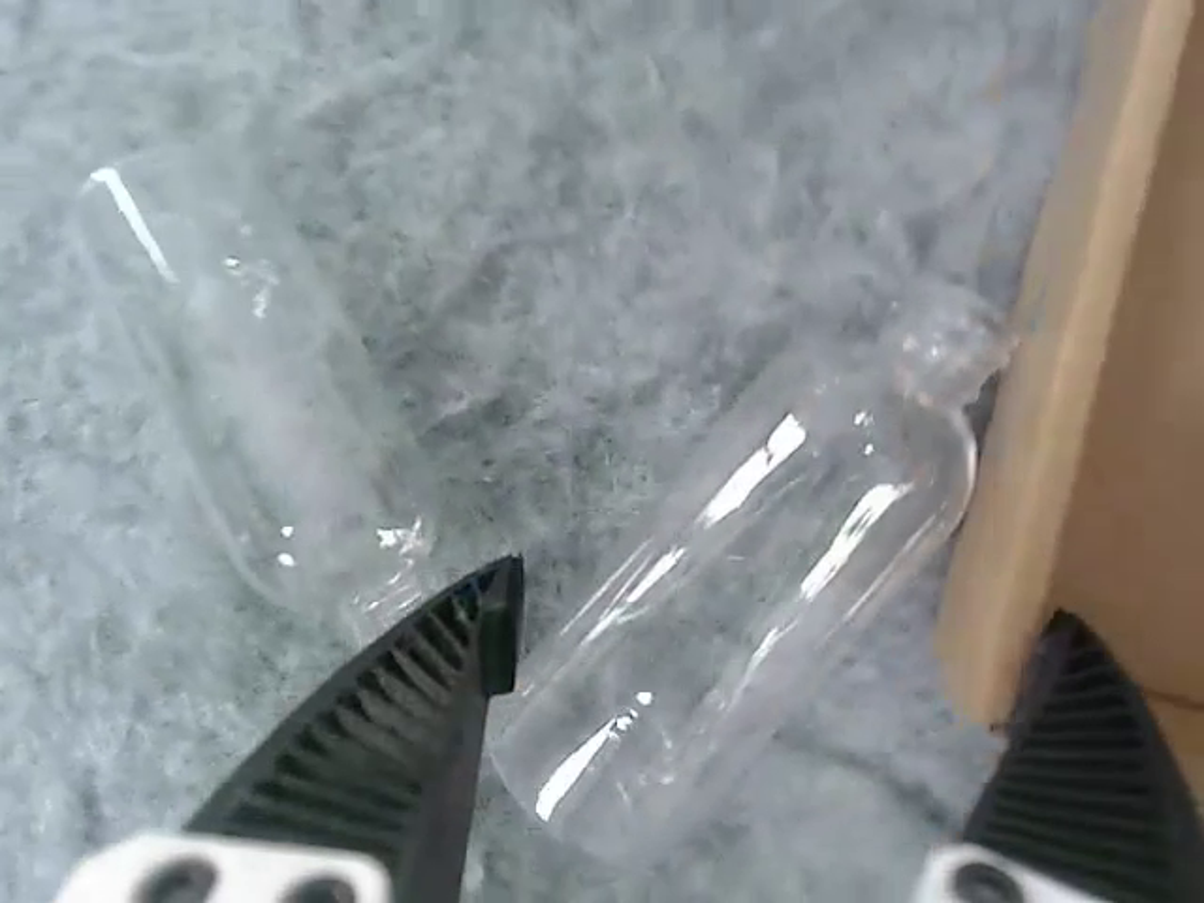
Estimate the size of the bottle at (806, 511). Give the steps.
Physical span ≈ 13.6 cm
Edges: (547, 828), (981, 300)
Span in the image = sqrt((981 - 547)^2 + (828 - 300)^2) = 683 px
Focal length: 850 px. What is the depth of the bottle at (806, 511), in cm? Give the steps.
Depth = focal length * physical span / span in the image = 850 * 13.6 / 683 = 16.9 cm
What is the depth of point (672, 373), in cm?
17.8
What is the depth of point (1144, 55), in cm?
11.4
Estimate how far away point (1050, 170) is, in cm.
16.2
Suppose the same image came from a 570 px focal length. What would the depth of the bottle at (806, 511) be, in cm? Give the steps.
Depth = focal length * physical span / span in the image = 570 * 13.6 / 683 = 11.3 cm
